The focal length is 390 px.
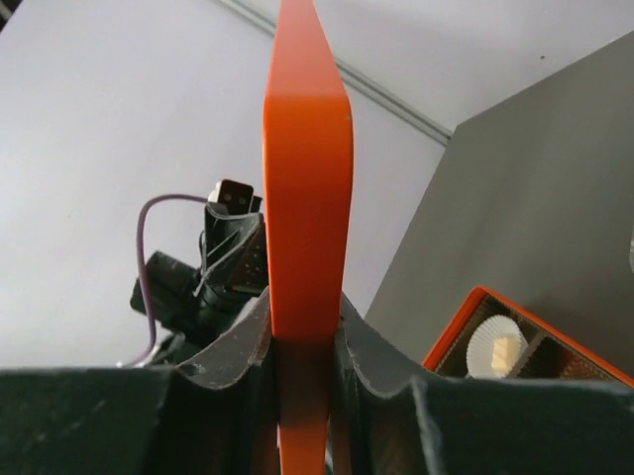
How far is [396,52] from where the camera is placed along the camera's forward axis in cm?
78.1

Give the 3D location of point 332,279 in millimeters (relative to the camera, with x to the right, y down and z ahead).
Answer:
(3, 8, 85)

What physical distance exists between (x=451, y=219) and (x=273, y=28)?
57.1 cm

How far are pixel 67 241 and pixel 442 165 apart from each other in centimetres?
81.3

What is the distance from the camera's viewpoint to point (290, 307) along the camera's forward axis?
0.089m

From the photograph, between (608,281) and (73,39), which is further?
(73,39)

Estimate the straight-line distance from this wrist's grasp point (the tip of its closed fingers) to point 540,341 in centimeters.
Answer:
28.9

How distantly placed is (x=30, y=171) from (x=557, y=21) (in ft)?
3.151

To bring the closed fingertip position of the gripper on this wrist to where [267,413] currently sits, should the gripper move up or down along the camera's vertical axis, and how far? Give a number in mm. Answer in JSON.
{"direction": "down", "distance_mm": 17}

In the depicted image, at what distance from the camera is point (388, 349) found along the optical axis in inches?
3.43

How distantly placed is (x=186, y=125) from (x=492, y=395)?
886 millimetres

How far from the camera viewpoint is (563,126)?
54.4 cm

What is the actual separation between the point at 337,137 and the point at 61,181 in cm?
88.5

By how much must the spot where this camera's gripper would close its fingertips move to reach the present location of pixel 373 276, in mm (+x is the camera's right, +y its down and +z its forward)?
(140, 65, 777)

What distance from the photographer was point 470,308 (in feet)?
1.479

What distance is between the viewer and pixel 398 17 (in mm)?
690

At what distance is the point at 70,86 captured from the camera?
0.782 metres

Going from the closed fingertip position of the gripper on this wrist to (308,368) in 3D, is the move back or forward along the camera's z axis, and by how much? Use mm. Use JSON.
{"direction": "back", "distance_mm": 49}

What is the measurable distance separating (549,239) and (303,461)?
1.464 ft

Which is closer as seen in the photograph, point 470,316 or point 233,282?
point 233,282

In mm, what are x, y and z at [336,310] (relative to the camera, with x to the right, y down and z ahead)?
(5, 16, 90)

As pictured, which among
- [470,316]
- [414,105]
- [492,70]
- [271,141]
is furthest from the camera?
[414,105]

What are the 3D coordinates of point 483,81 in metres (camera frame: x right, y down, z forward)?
(0.319, -0.305, 0.736)

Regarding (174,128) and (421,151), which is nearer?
(174,128)

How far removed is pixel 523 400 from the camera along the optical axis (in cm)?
3.2

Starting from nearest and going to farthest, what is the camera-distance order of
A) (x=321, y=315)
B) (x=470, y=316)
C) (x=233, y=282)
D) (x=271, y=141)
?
(x=271, y=141), (x=321, y=315), (x=233, y=282), (x=470, y=316)

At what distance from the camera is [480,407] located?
32mm
